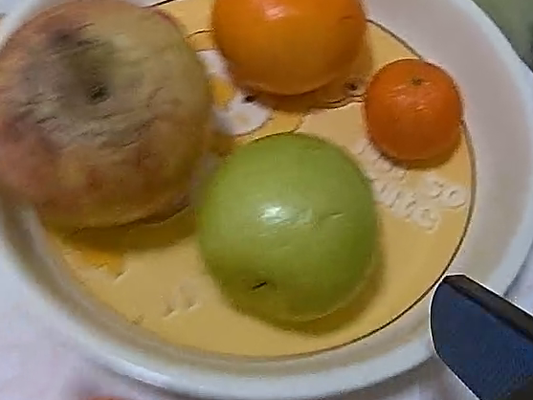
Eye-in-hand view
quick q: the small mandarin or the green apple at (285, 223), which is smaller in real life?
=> small mandarin
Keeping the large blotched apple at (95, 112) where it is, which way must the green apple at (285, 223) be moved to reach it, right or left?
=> left
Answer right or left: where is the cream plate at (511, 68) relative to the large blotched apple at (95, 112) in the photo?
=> right
